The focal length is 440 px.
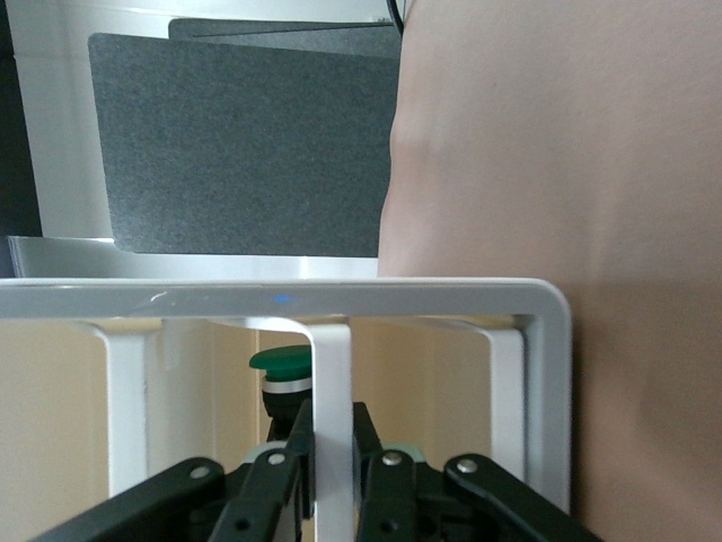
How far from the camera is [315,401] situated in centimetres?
14.7

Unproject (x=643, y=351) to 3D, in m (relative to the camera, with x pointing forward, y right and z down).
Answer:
(0.131, 0.084, 0.023)

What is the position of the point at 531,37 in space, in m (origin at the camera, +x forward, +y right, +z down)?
(0.202, 0.078, -0.111)

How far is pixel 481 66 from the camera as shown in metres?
0.261

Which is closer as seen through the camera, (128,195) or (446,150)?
(446,150)

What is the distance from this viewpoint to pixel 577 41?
167 millimetres

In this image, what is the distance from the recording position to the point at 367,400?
0.254 m

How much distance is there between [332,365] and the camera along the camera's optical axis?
0.148 metres

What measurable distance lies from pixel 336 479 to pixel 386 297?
0.063 meters

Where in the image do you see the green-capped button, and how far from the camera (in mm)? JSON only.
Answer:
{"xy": [283, 361], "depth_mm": 225}

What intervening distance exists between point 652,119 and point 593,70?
0.039 metres

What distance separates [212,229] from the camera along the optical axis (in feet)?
8.607

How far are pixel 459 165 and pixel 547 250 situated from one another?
5.06 inches

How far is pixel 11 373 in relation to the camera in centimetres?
18.8

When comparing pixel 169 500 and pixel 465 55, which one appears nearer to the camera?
pixel 169 500

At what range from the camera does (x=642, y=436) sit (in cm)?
13.0

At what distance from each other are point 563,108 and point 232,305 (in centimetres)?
14.9
